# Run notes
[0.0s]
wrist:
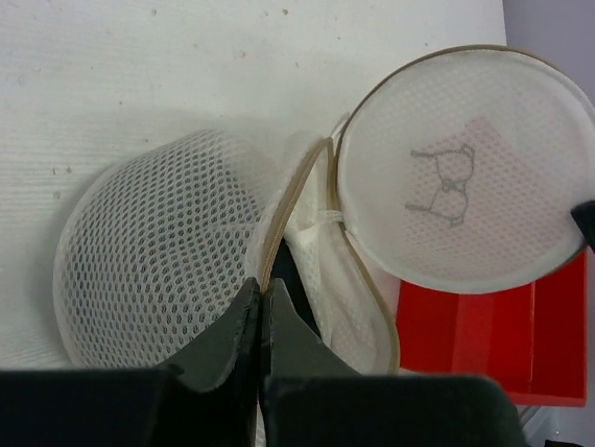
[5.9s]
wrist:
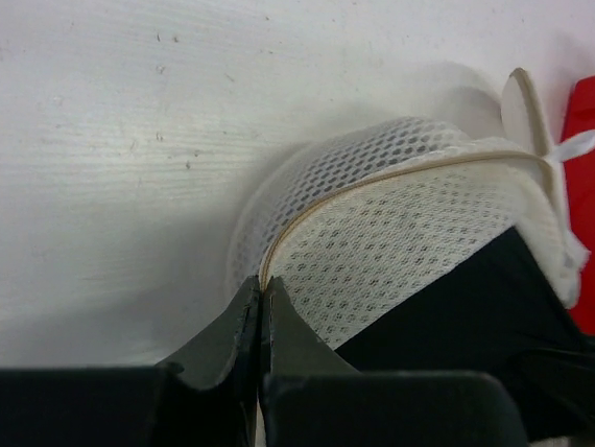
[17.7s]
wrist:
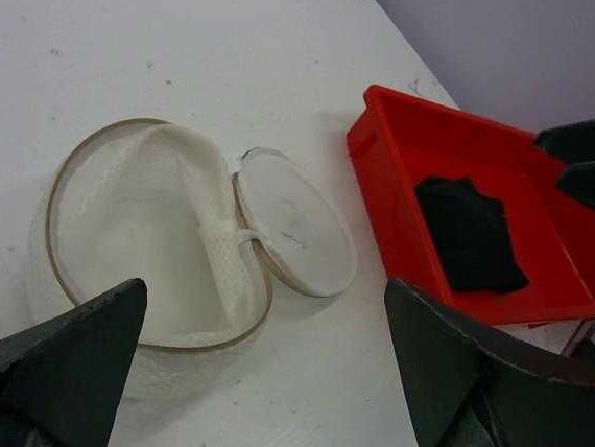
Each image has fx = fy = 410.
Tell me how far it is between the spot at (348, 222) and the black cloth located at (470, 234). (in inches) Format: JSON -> {"value_in": 5.7}
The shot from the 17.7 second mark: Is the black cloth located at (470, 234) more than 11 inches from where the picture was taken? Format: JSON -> {"value": true}
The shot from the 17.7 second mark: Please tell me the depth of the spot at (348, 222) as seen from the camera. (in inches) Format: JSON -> {"value_in": 18.1}
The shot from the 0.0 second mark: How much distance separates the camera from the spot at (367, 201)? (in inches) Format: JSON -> {"value_in": 9.7}
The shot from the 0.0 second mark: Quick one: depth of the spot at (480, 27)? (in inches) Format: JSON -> {"value_in": 25.1}
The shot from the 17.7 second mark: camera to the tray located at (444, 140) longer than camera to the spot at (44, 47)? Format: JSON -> {"value": true}
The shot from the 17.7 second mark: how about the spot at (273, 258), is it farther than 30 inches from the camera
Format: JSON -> {"value": false}
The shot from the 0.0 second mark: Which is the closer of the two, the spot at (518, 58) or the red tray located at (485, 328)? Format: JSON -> {"value": "spot at (518, 58)"}
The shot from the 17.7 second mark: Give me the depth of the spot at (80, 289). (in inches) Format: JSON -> {"value_in": 7.5}
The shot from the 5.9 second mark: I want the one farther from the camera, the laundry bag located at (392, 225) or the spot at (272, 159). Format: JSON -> {"value": "spot at (272, 159)"}
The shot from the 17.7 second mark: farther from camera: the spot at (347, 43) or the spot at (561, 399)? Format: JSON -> {"value": "spot at (347, 43)"}
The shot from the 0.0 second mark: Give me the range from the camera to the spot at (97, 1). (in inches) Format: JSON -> {"value_in": 9.8}
